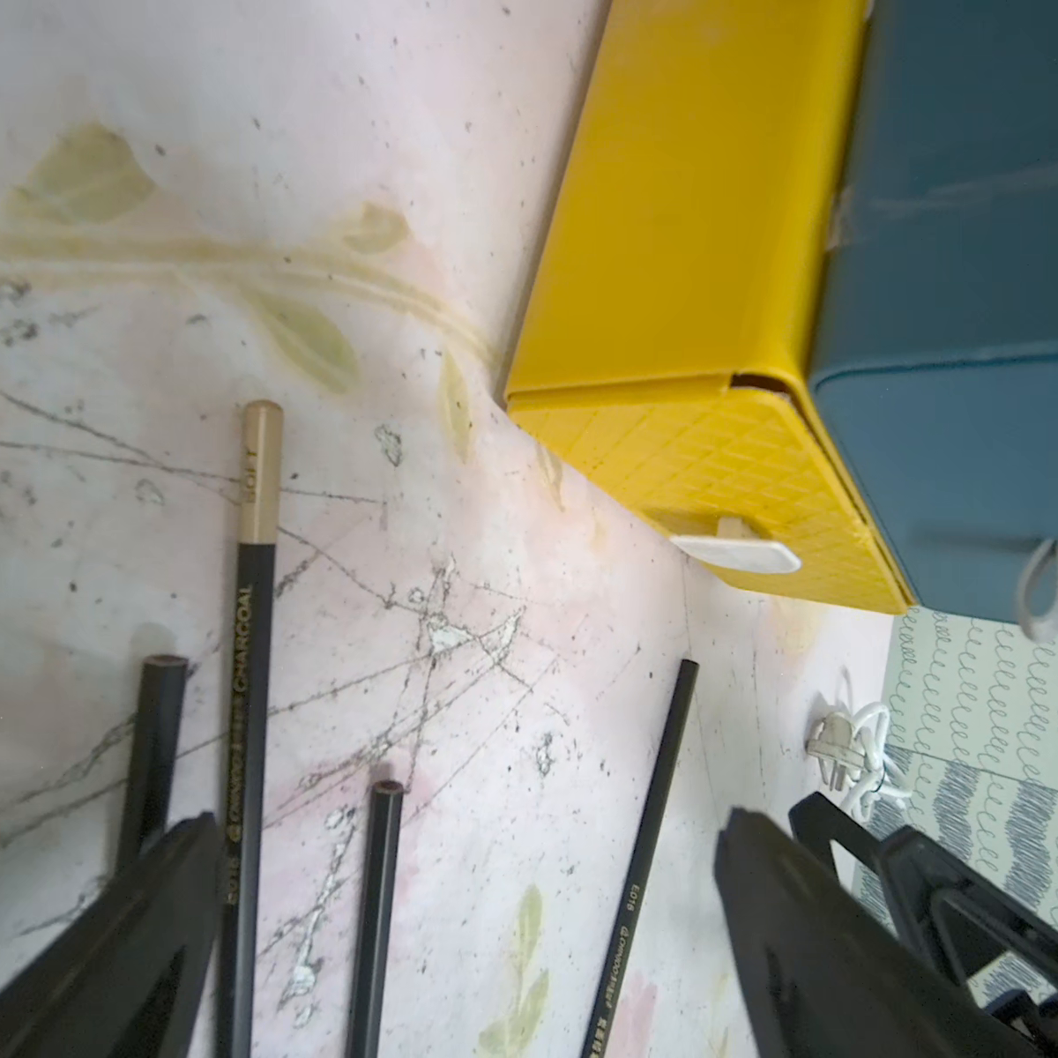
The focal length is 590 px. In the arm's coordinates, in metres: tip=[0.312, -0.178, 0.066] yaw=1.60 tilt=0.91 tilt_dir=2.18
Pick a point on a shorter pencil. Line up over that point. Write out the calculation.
Shorter pencil: pixel (382, 898)
Where the gripper would land: (303, 760)
Offset right in the image ≈ 0.018 m
Offset up in the image ≈ -0.037 m
Image right, in the arm's axes = (cos(yaw), sin(yaw)) = (cos(1.60), sin(1.60)) = (-0.029, 1.000)
Image up, in the arm's axes = (-sin(yaw), cos(yaw)) = (-1.000, -0.029)
Move = offset right · image right + offset up · image up = 0.018 · (-0.029, 1.000) + (-0.037) · (-1.000, -0.029) = (0.036, 0.019) m
Target = tip + move = (0.312, -0.178) + (0.036, 0.019) = (0.348, -0.159) m
Distance to move = √(0.036² + 0.019²) = 0.041 m
Lined up before the move (within 0.02 m)? 0.041 ≥ 0.02, so no
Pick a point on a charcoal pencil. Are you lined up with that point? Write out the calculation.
Charcoal pencil: pixel (249, 660)
Where the gripper would land: (303, 760)
Offset right in the image ≈ -0.015 m
Offset up in the image ≈ 0.024 m
Image right, in the arm's axes = (cos(yaw), sin(yaw)) = (cos(1.60), sin(1.60)) = (-0.029, 1.000)
Image up, in the arm's axes = (-sin(yaw), cos(yaw)) = (-1.000, -0.029)
Move = offset right · image right + offset up · image up = -0.015 · (-0.029, 1.000) + 0.024 · (-1.000, -0.029) = (-0.024, -0.016) m
Target = tip + move = (0.312, -0.178) + (-0.024, -0.016) = (0.288, -0.194) m
Distance to move = √((-0.024)² + (-0.016)²) = 0.029 m
Lined up (within 0.02 m)? 0.029 ≥ 0.02, so no
